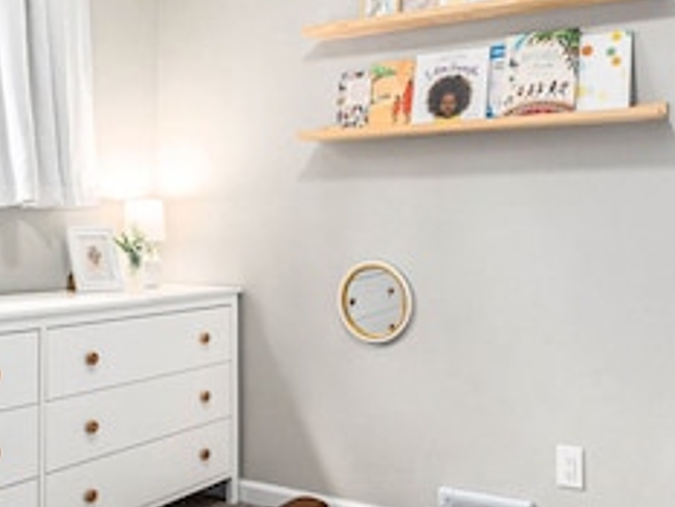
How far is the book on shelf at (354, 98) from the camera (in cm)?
277.3
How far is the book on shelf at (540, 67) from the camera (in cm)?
244.5
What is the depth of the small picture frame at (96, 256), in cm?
290.4
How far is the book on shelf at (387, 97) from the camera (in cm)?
269.7
